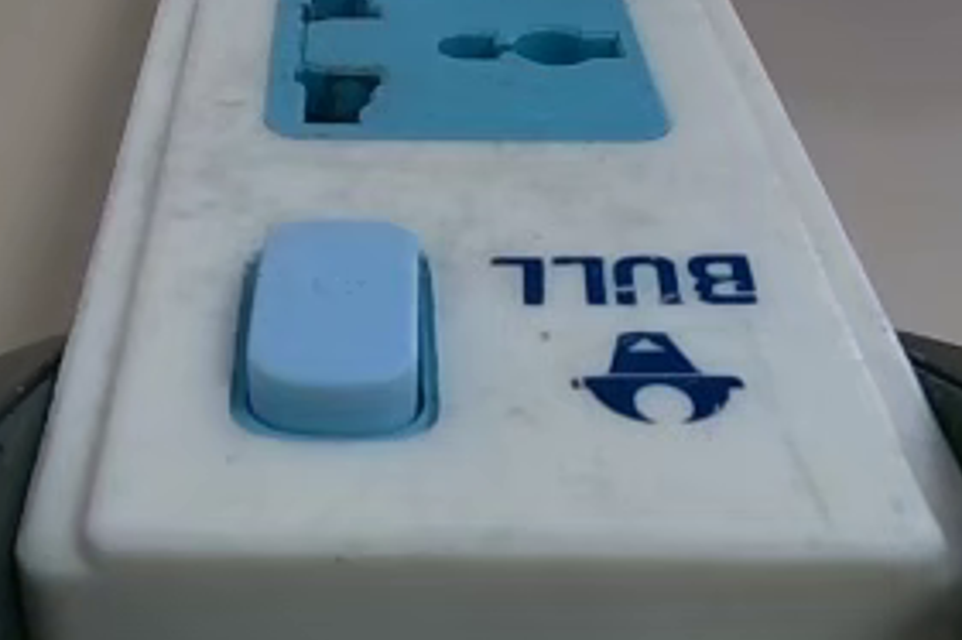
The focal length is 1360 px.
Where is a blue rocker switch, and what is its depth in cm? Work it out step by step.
Pixel: (340, 337)
Endpoints: (244, 328), (429, 328)
Span in pixels = 429 - 244 = 185 px
Real span ~ 1.1 cm
Distance from the camera = focal length * real span / span in pixels = 1360 * 1.1 / 185 = 8.1 cm
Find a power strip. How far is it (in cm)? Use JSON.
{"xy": [491, 463], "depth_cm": 7.9}
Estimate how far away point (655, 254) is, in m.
0.10
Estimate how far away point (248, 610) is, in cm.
7.6
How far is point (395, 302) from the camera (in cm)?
8.5
